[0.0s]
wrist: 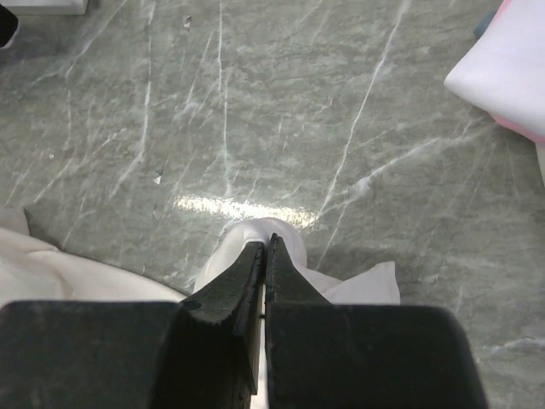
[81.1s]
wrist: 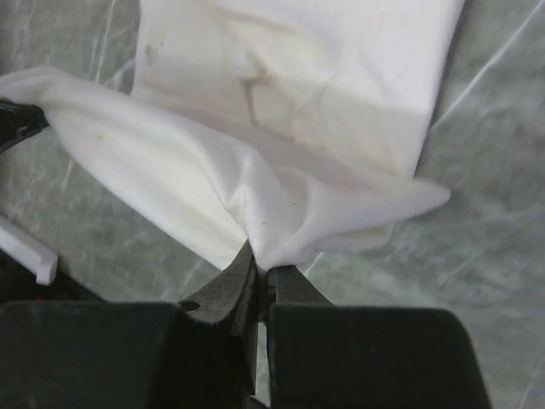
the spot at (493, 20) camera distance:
18.5 centimetres
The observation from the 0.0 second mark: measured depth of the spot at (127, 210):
39.9 centimetres
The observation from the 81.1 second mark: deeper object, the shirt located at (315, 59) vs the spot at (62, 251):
the spot at (62, 251)
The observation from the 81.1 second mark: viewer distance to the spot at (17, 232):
45.3 centimetres
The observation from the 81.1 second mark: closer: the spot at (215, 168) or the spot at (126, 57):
the spot at (215, 168)
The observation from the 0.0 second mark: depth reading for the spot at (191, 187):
37.7 centimetres
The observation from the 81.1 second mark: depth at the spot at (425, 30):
19.2 centimetres
